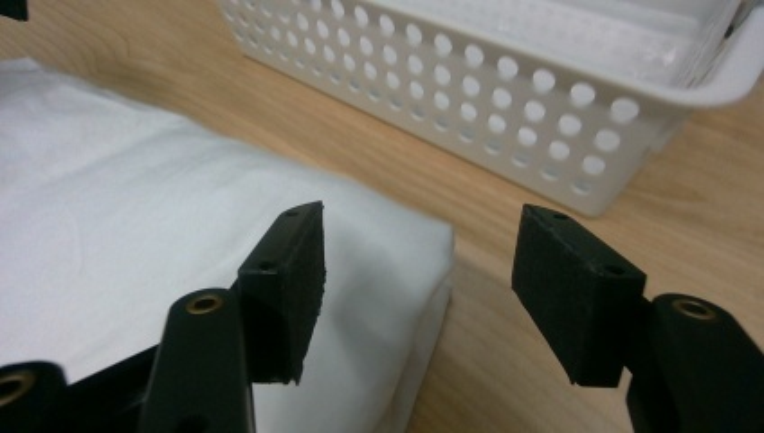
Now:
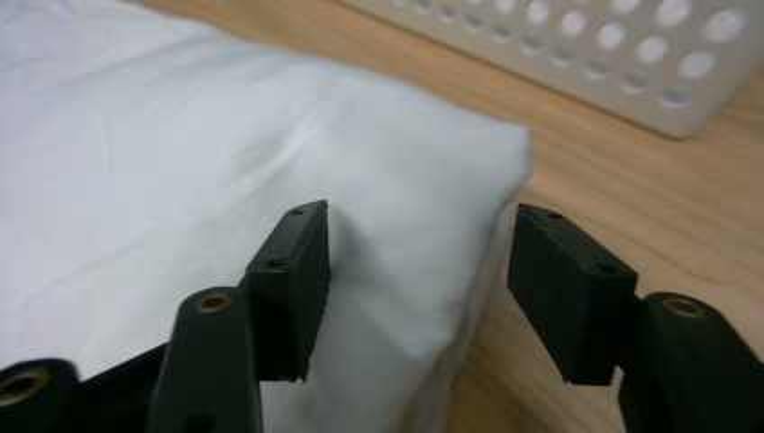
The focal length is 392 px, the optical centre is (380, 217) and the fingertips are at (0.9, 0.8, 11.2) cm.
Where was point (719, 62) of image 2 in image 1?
[609, 165]
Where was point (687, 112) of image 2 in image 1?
[594, 198]
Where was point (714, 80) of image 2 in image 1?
[608, 177]
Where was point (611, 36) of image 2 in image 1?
[527, 137]
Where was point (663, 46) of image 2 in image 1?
[567, 149]
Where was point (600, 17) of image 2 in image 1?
[517, 122]
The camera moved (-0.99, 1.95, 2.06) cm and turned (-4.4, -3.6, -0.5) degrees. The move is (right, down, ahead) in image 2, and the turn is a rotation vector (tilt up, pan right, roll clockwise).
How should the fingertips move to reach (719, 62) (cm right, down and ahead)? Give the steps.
Match in image 1: (609, 165)
Lens distortion: small
Without the rotation = (609, 165) rotated by (4.4, 3.6, 0.5) degrees = (647, 133)
Shift in x = 647 − 719 = -72 px
Pixels from centre = 647 − 380 = 267 px
Depth = (focal length × move right − pixels from centre × move ahead) ÷ shift = (392 × (-0.99) − 267 × 2.06) ÷ (-72) = (-388.08 − 550.02) ÷ (-72) = -938.1 ÷ (-72) = 13.0 cm
Right of the camera ≈ 11.4 cm
Down from the camera ≈ -5.2 cm
From the fingertips = (right, down, depth) − fingertips = (11.4, -5.2, 13.0) − (0.9, 0.8, 11.2) = (10.5, -6.0, 1.8) cm
If I closed now, would that point be between the fingertips? no
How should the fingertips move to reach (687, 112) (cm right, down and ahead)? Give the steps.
Match in image 1: (594, 198)
Lens distortion: small
Without the rotation = (594, 198) rotated by (4.4, 3.6, 0.5) degrees = (629, 168)
Shift in x = 629 − 687 = -58 px
Pixels from centre = 629 − 380 = 249 px
Depth = (focal length × move right − pixels from centre × move ahead) ÷ shift = (392 × (-0.99) − 249 × 2.06) ÷ (-58) = (-388.08 − 512.94) ÷ (-58) = -901.02 ÷ (-58) = 15.5 cm
Right of the camera ≈ 12.3 cm
Down from the camera ≈ -4.2 cm
From the fingertips = (right, down, depth) − fingertips = (12.3, -4.2, 15.5) − (0.9, 0.8, 11.2) = (11.4, -5.0, 4.3) cm
If I closed now, would that point be between the fingertips? no
